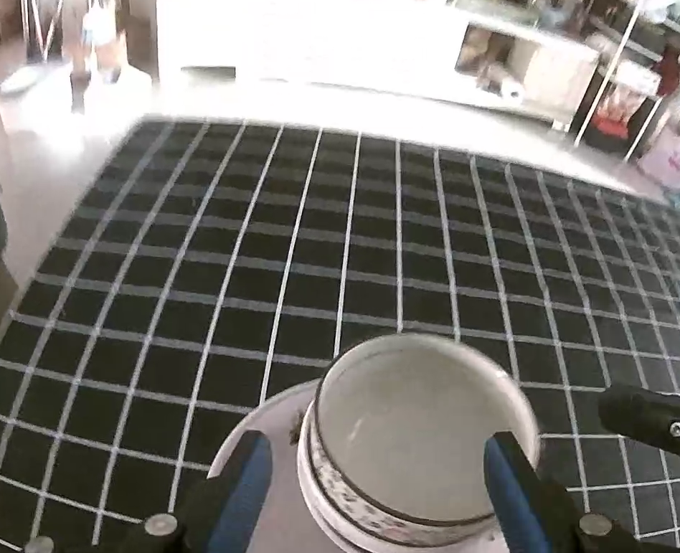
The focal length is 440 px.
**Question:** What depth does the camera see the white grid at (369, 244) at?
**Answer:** Estimated at 0.356 meters.

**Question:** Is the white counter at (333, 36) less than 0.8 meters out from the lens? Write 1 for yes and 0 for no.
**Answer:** 0

